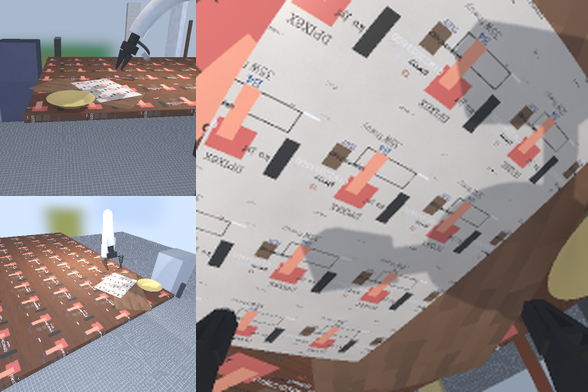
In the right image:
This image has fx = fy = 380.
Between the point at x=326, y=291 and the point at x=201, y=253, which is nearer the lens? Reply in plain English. That would be the point at x=201, y=253.
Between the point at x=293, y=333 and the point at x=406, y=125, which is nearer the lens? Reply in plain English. That would be the point at x=406, y=125.
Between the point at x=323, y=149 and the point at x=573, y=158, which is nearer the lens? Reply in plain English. That would be the point at x=323, y=149.
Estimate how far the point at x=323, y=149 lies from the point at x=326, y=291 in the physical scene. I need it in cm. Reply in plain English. About 11.3 cm apart.
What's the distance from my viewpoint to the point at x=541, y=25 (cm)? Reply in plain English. Roughly 16.2 cm.
